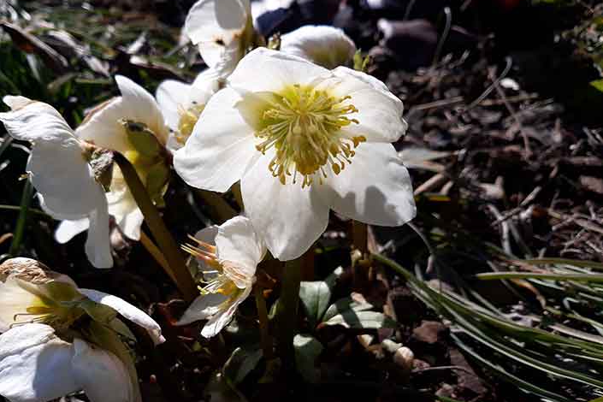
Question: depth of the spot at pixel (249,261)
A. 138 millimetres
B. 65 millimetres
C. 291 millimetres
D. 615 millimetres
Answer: C

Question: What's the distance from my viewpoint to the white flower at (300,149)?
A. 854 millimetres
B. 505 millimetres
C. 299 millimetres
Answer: C

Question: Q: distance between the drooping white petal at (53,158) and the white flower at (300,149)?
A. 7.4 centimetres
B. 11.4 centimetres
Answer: A

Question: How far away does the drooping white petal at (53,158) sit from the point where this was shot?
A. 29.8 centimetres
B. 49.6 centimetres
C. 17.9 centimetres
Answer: A

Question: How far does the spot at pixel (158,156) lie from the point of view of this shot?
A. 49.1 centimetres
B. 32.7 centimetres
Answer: B

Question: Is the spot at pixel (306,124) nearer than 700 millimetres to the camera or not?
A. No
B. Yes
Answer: B

